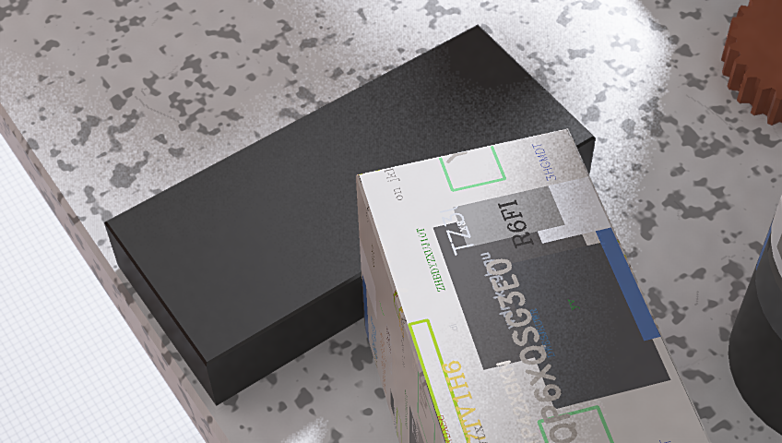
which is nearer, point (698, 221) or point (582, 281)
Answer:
point (582, 281)
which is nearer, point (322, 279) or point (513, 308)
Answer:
point (513, 308)
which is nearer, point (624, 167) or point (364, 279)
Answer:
point (364, 279)
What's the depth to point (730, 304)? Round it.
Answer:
About 41 cm from the camera.
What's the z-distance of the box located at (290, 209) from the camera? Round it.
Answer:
40 cm from the camera.
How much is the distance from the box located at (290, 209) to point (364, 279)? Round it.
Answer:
I'd say 4 cm.
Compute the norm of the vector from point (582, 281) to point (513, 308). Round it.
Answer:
Roughly 2 cm in a straight line.
